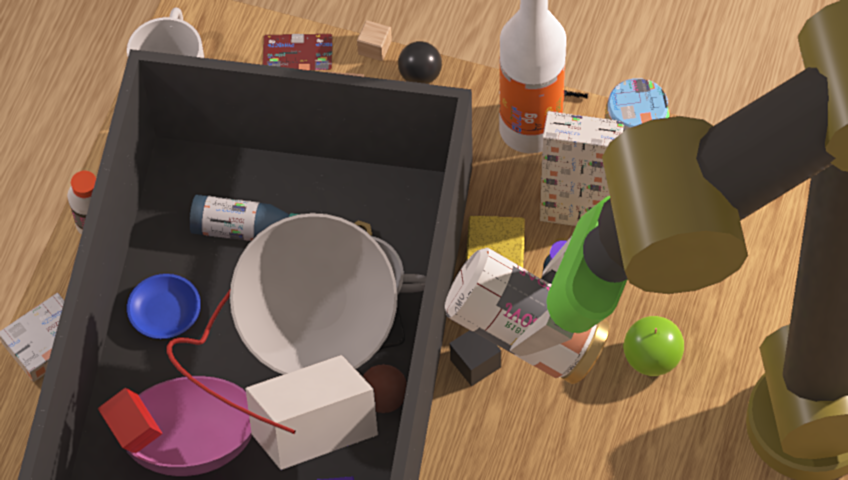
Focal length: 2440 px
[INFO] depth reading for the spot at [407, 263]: 9 feet
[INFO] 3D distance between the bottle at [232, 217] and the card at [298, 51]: 1 foot
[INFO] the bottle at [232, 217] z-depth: 9 feet
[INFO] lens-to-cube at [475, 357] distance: 9 feet
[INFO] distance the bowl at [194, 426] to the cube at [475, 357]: 1 foot
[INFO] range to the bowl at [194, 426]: 9 feet
